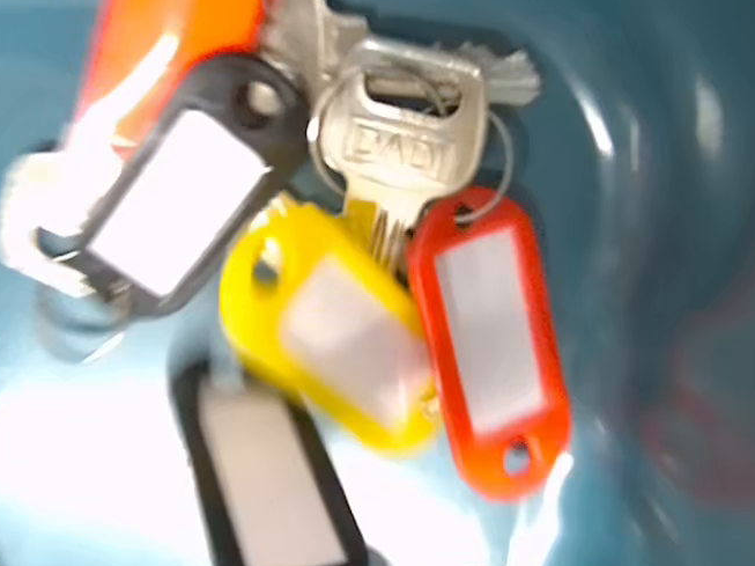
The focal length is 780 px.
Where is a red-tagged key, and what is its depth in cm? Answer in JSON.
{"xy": [475, 251], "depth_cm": 12.1}
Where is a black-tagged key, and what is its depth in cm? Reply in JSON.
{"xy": [221, 154], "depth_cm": 11.9}
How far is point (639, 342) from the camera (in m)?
0.129
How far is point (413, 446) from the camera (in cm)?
13.7
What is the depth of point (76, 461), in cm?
14.7
